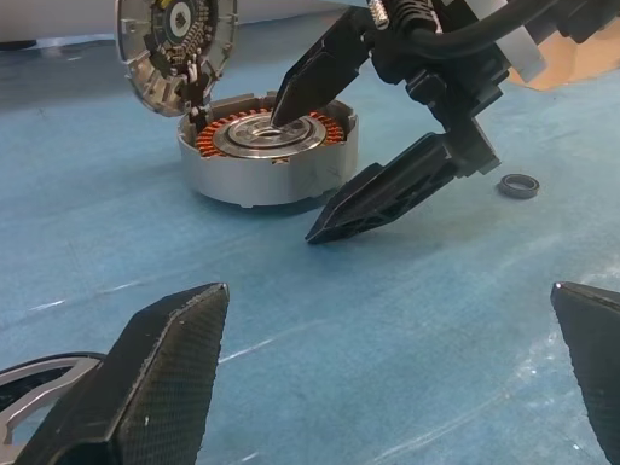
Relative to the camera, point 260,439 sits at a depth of 5.4 inches.
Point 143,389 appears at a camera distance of 2.6 inches.
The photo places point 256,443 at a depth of 5.4 inches.
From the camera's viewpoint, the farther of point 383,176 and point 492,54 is point 383,176.
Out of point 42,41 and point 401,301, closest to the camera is point 401,301.
